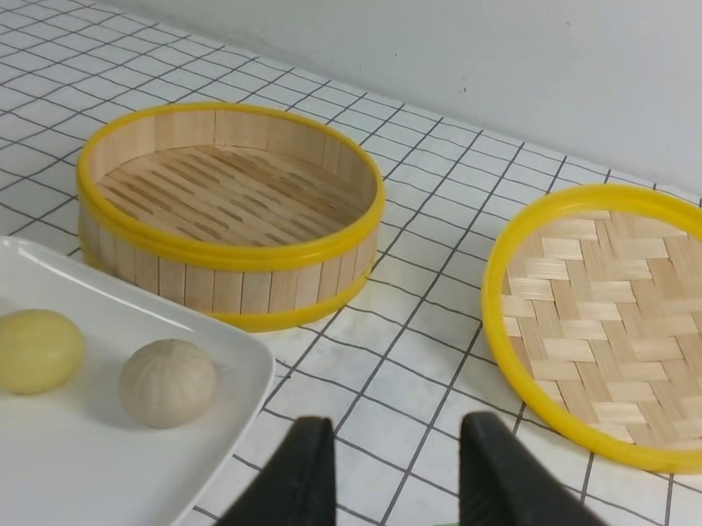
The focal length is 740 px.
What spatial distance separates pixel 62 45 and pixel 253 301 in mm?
513

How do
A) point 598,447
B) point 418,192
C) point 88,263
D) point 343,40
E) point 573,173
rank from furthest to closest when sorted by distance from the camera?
1. point 343,40
2. point 573,173
3. point 418,192
4. point 88,263
5. point 598,447

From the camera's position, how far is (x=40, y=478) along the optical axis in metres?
0.37

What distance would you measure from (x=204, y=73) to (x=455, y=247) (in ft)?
1.26

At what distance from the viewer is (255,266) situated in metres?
0.47

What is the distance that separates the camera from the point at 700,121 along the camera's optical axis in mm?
743

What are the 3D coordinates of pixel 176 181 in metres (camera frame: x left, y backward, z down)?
(0.138, -0.589, -0.064)

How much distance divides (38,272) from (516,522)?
0.47 meters

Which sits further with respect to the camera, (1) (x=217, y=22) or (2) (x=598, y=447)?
(1) (x=217, y=22)

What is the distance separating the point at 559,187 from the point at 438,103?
0.18 m

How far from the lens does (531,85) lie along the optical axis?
794mm

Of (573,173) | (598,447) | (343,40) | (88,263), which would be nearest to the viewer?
(598,447)

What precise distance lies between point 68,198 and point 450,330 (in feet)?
1.04

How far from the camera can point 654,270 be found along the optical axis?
543 millimetres

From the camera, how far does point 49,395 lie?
418mm

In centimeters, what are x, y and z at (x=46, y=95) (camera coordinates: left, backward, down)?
(29.7, -73.1, -16.3)

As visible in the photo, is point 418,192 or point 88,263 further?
point 418,192

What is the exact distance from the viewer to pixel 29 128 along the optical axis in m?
0.68

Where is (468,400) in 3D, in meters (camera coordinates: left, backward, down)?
(-0.074, -0.471, 0.087)

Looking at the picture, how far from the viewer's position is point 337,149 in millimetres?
611

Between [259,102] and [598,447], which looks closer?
[598,447]

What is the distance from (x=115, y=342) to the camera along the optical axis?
458 millimetres

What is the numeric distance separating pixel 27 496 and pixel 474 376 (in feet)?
0.90
